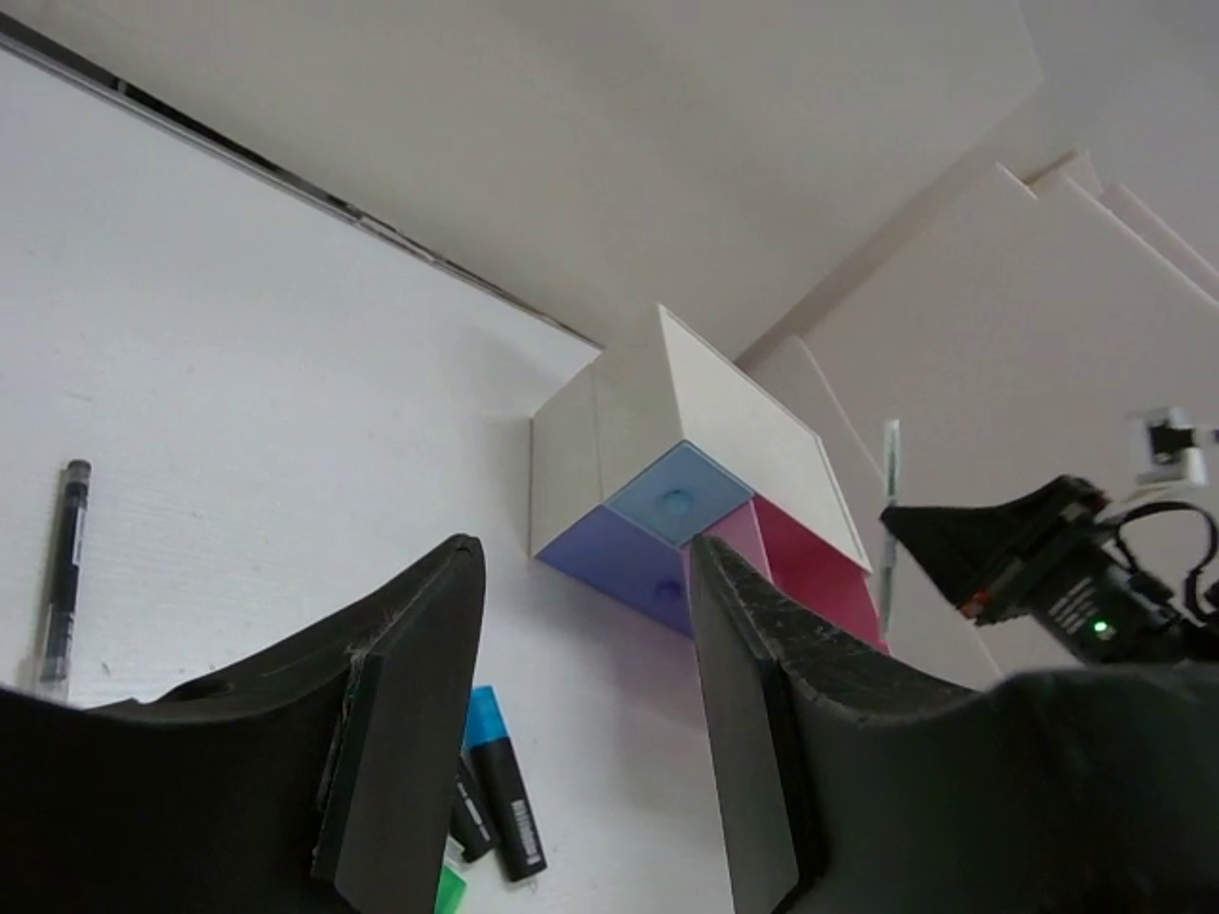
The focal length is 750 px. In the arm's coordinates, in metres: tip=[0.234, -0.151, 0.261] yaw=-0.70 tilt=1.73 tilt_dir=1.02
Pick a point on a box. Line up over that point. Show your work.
Box: at (658, 478)
Going straight down, the gripper lands: below the picture
Gap right in the picture ~ 0.172 m
Gap up in the picture ~ 0.282 m
Picture right, in the arm's axes = (cos(yaw), sin(yaw)) = (cos(-0.70), sin(-0.70)) = (0.765, -0.644)
Picture up, in the arm's axes = (-sin(yaw), cos(yaw)) = (0.644, 0.765)
Move = gap right * picture right + gap up * picture up = 0.172 * (0.765, -0.644) + 0.282 * (0.644, 0.765) = (0.313, 0.105) m
Goal = tip + move = (0.234, -0.151) + (0.313, 0.105) = (0.547, -0.046) m
Length of the move = sqrt(0.313**2 + 0.105**2) = 0.330 m
Lined up to begin with (within 0.02 m)? 0.330 >= 0.02, so no
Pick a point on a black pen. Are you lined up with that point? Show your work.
Black pen: at (61, 574)
Going straight down, the gripper lands: below the picture
Gap right in the picture ~ -0.083 m
Gap up in the picture ~ 0.111 m
Picture right, in the arm's axes = (cos(yaw), sin(yaw)) = (cos(-0.70), sin(-0.70)) = (0.765, -0.644)
Picture up, in the arm's axes = (-sin(yaw), cos(yaw)) = (0.644, 0.765)
Move = gap right * picture right + gap up * picture up = -0.083 * (0.765, -0.644) + 0.111 * (0.644, 0.765) = (0.008, 0.138) m
Goal = tip + move = (0.234, -0.151) + (0.008, 0.138) = (0.242, -0.013) m
Length of the move = sqrt(0.008**2 + 0.138**2) = 0.138 m
Lined up (within 0.02 m)? 0.138 >= 0.02, so no
